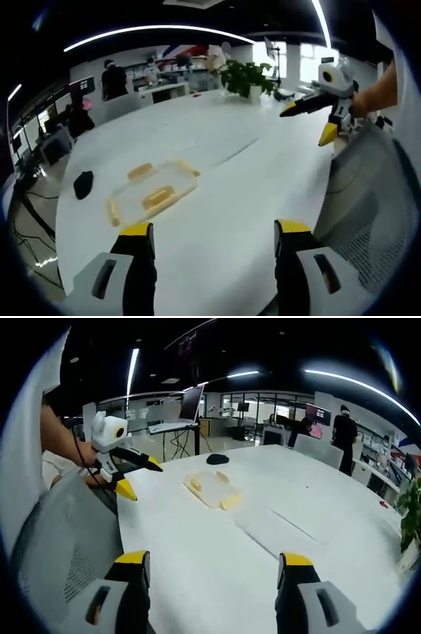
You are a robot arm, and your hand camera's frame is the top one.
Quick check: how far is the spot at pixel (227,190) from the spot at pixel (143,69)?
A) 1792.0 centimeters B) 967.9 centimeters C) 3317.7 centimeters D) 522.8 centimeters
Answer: D
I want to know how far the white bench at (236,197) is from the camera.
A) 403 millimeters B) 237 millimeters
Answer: B
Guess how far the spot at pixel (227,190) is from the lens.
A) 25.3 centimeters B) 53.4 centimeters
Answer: A
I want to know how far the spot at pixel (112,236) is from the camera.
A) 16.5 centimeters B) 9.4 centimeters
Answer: A
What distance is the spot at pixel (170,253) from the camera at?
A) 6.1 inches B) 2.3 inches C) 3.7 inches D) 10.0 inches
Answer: A
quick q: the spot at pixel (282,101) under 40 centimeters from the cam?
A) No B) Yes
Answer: A
